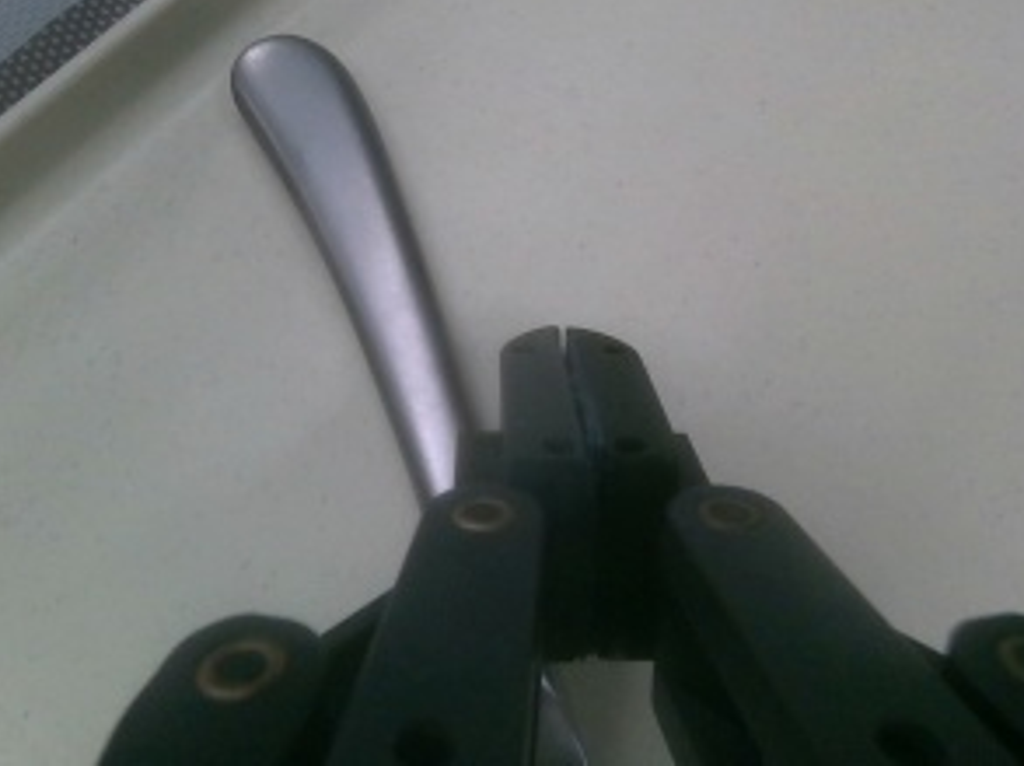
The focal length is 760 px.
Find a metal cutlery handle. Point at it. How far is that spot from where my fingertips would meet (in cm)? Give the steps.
Where the fingertips would meet: at (554, 397), depth ≈ 11.4 cm
Metal cutlery handle: at (351, 225), depth ≈ 11.9 cm
Forward = object depth - fingertip depth = 11.9 - 11.4 = 0.5 cm
Right of the fingertips ≈ -3.1 cm
Down from the fingertips ≈ -2.6 cm
Straight-line distance = √(forward² + right² + down²) = √(0.5² + (-3.1)² + (-2.6)²) = 4.1 cm
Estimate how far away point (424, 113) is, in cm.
12.8
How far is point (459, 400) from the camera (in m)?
0.101
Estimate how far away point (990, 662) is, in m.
0.056
